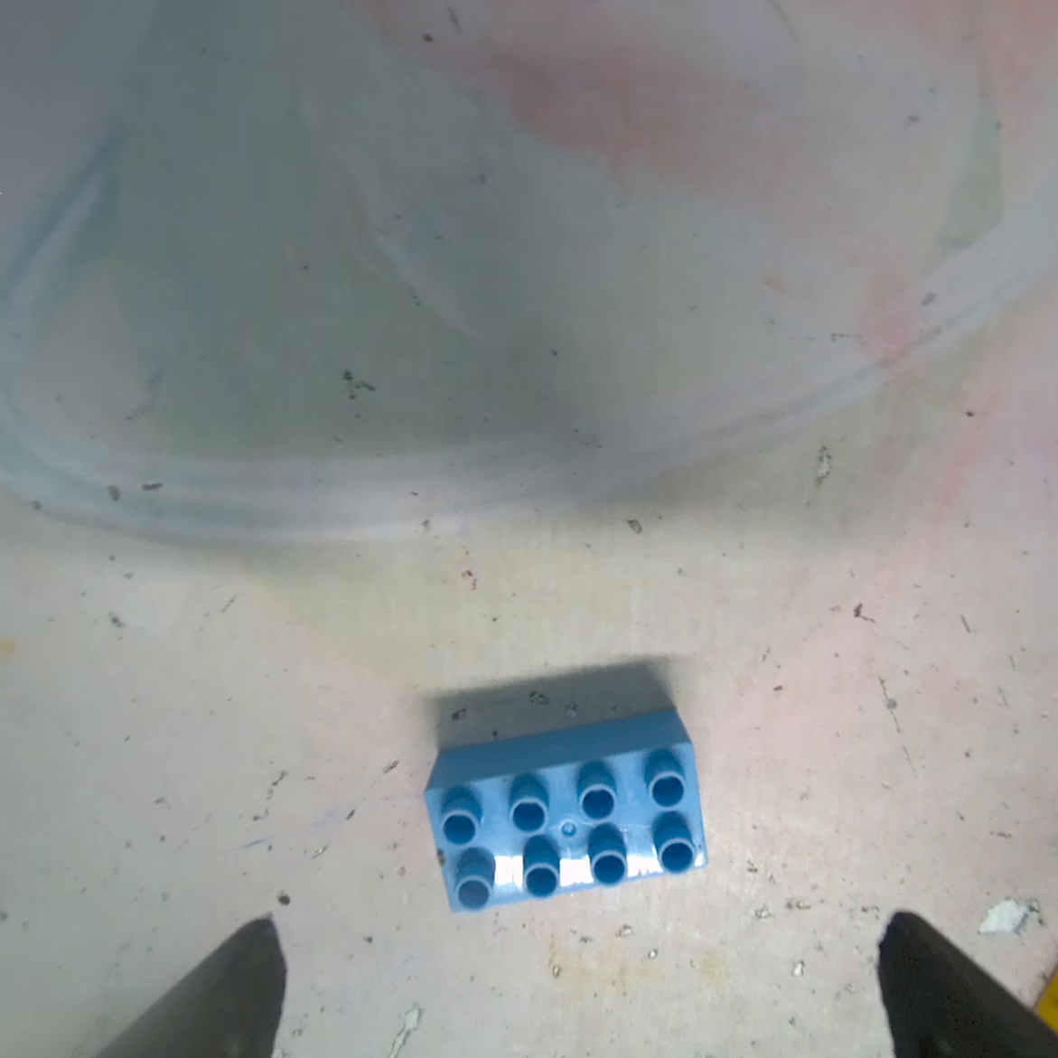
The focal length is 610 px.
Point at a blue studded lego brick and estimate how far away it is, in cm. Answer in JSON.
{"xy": [506, 860], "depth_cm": 14.8}
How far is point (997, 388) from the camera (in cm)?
14.7
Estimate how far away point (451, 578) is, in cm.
15.2
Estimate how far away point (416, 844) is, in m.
0.166
